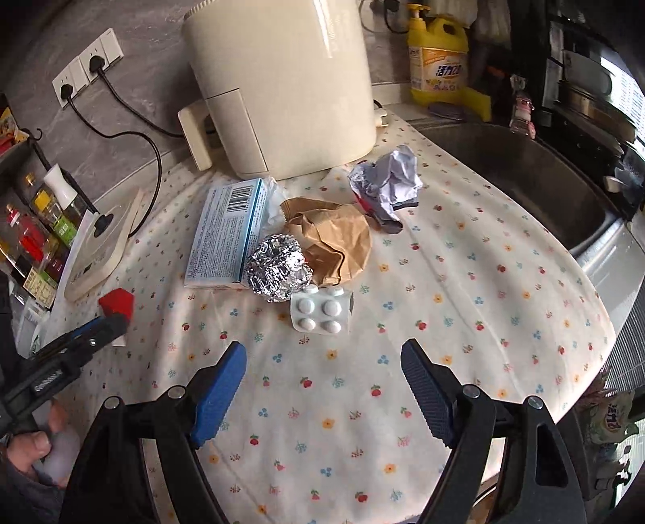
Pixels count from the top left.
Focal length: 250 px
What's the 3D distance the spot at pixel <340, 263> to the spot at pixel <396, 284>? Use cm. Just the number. 5.0
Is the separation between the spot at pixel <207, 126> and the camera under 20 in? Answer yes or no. yes
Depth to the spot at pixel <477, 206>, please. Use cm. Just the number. 20.8
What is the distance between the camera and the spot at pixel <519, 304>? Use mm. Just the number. 147
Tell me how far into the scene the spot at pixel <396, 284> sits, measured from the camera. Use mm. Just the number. 185
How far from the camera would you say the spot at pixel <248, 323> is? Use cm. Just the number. 18.8
